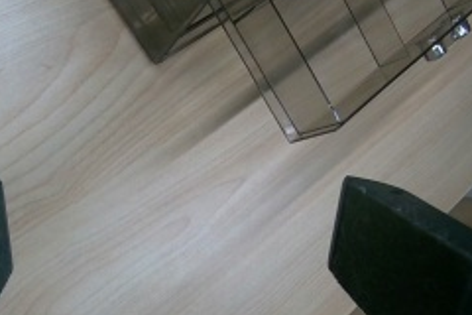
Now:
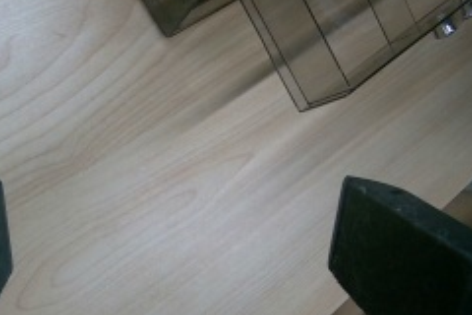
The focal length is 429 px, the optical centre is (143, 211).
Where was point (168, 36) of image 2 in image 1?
[156, 63]
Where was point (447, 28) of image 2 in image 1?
[438, 50]
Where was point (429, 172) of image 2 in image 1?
[425, 185]
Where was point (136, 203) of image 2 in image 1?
[129, 234]
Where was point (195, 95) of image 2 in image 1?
[186, 120]
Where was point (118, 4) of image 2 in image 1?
[105, 32]
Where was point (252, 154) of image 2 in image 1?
[245, 177]
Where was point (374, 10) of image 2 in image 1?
[360, 28]
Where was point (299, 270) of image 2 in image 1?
[296, 292]
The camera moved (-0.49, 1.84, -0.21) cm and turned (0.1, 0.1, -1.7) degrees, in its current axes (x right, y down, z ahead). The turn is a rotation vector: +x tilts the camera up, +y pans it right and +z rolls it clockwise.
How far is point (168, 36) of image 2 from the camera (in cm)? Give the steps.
Match in image 1: (156, 63)
Lens distortion: small
Corrected for the turn = (156, 63) rotated by (-0.1, -0.1, 1.7) degrees = (160, 64)
Shift in y = 64 − 36 = 28 px
Pixels from centre = 64 − 211 = -147 px
Depth = (focal length × move down − pixels from centre × move ahead) / shift = (429 × 1.84 − (-147) × (-0.21)) / 28 = (789.36 − 30.87) / 28 = 758.49 / 28 = 27.1 cm
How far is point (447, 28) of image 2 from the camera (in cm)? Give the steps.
Match in image 1: (438, 50)
Lens distortion: small
Corrected for the turn = (438, 50) rotated by (-0.1, -0.1, 1.7) degrees = (441, 60)
Shift in y = 60 − 28 = 32 px
Pixels from centre = 60 − 211 = -151 px
Depth = (focal length × move down − pixels from centre × move ahead) / shift = (429 × 1.84 − (-151) × (-0.21)) / 32 = (789.36 − 31.71) / 32 = 757.65 / 32 = 23.7 cm
